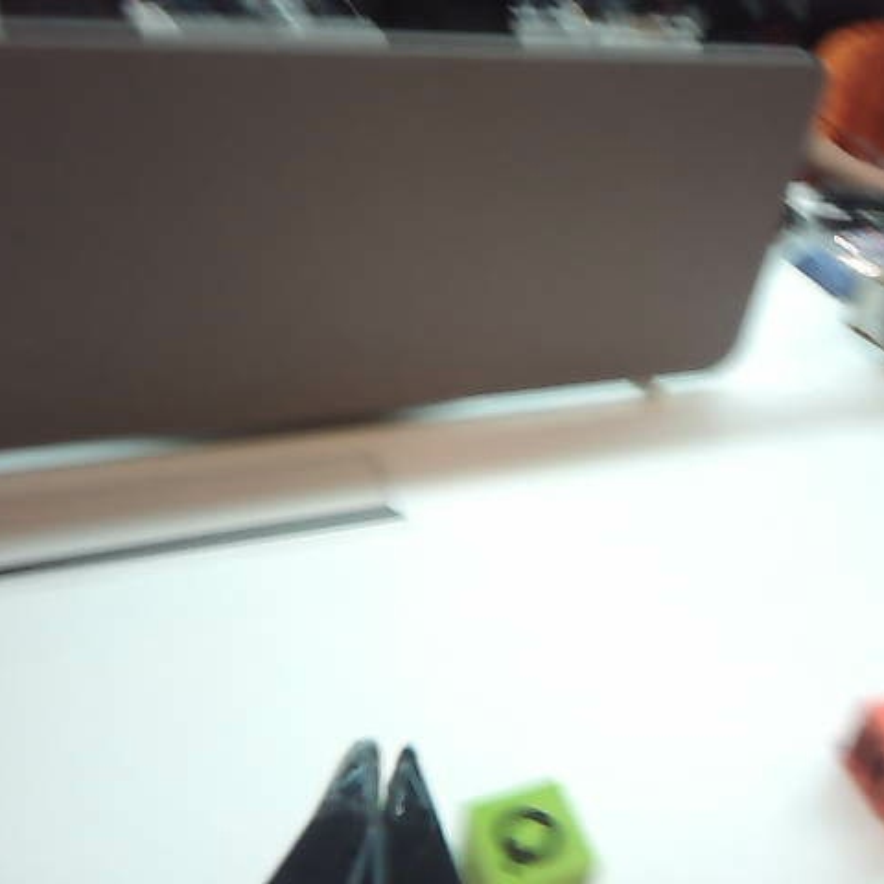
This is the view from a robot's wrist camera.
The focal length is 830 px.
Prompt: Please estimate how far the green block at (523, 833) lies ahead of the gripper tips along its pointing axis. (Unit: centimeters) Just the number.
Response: 20.2

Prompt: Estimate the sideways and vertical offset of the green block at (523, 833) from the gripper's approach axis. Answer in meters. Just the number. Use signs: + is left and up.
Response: [-0.034, -0.285]

